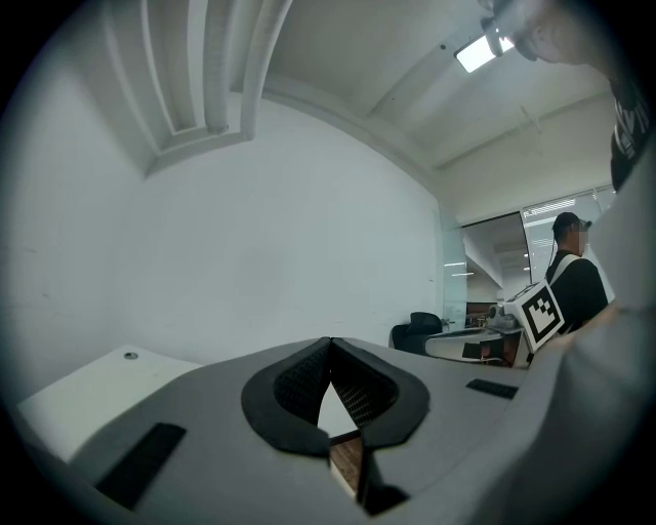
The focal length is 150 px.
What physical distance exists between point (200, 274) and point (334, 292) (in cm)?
70.1

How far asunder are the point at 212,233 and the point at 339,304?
0.78 meters

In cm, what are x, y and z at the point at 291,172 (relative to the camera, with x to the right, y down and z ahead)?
(-22.8, -54.5, 85.3)

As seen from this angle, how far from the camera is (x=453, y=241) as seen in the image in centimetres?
164.2

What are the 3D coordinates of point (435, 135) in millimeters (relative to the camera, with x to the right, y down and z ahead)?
(1510, -1803, 1575)

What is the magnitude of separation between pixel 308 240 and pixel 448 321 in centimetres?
165.3

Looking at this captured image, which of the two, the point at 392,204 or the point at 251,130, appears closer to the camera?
the point at 251,130

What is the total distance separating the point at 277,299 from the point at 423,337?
3.695 feet

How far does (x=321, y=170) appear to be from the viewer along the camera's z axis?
95.0 cm

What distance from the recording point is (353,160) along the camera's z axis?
43.12 inches

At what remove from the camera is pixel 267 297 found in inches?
28.27

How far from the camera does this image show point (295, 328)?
760mm

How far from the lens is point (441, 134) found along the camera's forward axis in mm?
1522

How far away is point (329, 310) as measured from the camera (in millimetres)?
857

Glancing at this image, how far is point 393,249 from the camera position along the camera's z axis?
3.781 ft

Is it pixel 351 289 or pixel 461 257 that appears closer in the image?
pixel 351 289

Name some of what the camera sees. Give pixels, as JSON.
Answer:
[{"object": "person", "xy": [574, 276]}]

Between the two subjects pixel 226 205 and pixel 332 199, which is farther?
pixel 332 199
